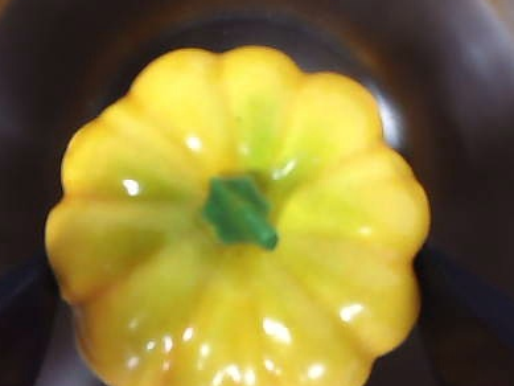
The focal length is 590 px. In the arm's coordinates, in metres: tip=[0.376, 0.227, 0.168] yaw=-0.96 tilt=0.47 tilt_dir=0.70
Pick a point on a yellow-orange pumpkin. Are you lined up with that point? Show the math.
Yellow-orange pumpkin: at (237, 233)
Going straight down, the gripper lands at: (238, 267)
Gap right in the picture ≈ 0.000 m
Gap up in the picture ≈ 0.009 m
Picture right, in the arm's axes = (cos(yaw), sin(yaw)) = (cos(-0.96), sin(-0.96)) = (0.574, -0.819)
Picture up, in the arm's axes = (-sin(yaw), cos(yaw)) = (0.819, 0.574)
Move = gap right × picture right + gap up × picture up = 0.000 × (0.574, -0.819) + 0.009 × (0.819, 0.574) = (0.007, 0.005) m
Goal = tip + move = (0.376, 0.227) + (0.007, 0.005) = (0.383, 0.232) m
Distance to move = √(0.007² + 0.005²) = 0.009 m
Lined up (within 0.02 m)? 0.009 < 0.02, so yes
